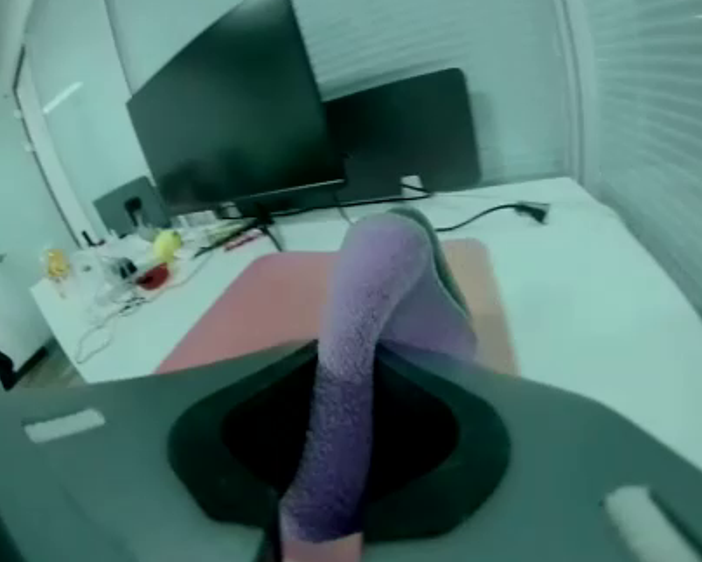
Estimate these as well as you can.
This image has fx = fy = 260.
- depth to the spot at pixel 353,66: 45.7 centimetres
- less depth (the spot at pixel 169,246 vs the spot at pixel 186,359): The spot at pixel 186,359
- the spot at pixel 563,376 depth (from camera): 20.9 centimetres
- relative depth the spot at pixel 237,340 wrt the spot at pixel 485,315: 9.0 centimetres
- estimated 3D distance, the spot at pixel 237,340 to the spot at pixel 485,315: 33.3 centimetres
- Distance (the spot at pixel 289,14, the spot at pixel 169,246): 69.3 centimetres
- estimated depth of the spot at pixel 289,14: 27.5 centimetres
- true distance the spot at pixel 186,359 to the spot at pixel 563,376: 46.5 centimetres
